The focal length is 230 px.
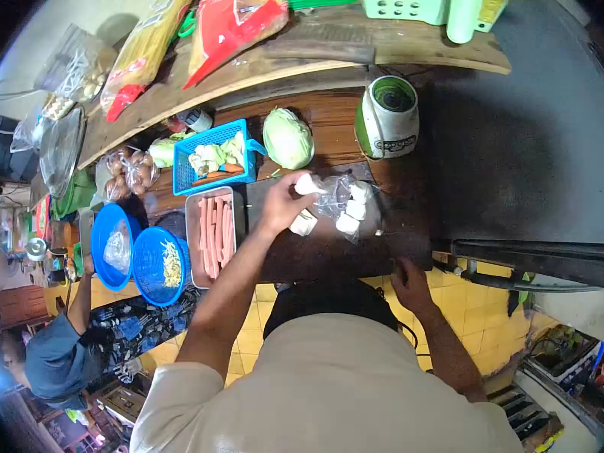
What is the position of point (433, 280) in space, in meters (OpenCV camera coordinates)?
(0.876, 0.353, 1.337)

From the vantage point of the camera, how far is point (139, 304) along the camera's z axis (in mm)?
884

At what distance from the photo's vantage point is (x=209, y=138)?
2.084 ft

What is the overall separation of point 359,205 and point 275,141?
0.882ft

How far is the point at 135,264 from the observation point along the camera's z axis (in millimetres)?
602

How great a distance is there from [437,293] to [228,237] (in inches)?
55.42

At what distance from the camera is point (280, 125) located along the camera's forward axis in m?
0.56

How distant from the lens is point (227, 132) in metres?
0.62

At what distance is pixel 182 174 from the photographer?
0.64 metres

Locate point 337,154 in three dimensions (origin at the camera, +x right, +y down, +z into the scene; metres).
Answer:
(0.099, -0.207, 0.637)

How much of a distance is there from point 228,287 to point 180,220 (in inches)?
17.54

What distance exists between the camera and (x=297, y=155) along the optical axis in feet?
1.91

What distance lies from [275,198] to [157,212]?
0.58 metres

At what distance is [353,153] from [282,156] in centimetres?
20.4

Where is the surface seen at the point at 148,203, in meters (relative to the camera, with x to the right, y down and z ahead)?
(-0.584, -0.094, 0.739)

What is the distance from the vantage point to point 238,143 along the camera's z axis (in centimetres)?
60.0

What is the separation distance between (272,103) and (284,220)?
0.47 m

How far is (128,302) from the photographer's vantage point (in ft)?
2.81
